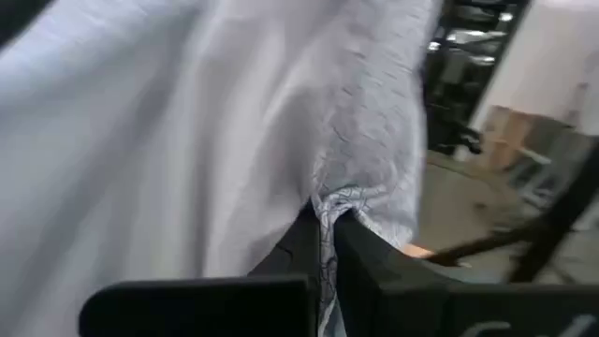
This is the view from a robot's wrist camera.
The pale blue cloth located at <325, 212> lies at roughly 10 centimeters from the camera.
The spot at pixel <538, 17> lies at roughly 380 centimeters from the camera.
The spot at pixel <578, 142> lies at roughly 234 centimeters from the camera.
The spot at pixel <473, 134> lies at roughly 163 centimeters from the camera.
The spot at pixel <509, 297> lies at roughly 4 centimeters from the camera.
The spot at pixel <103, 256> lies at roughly 18 centimeters from the camera.
